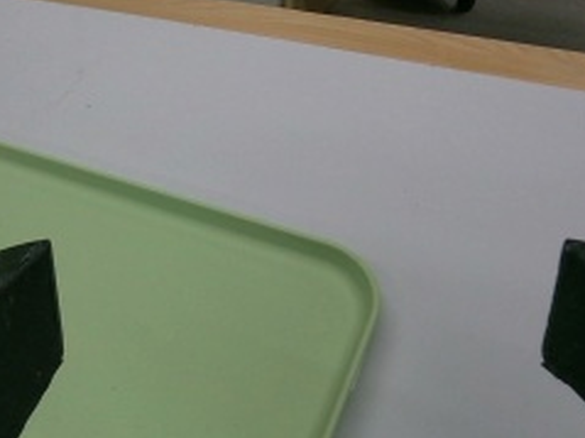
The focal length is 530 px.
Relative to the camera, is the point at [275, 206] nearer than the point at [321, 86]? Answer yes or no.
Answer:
Yes.
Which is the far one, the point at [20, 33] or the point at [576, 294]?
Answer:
The point at [20, 33].
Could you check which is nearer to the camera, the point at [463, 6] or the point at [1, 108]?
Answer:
The point at [1, 108].
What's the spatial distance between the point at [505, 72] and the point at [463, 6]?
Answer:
About 57.1 inches.
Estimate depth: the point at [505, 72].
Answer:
About 16.5 inches.
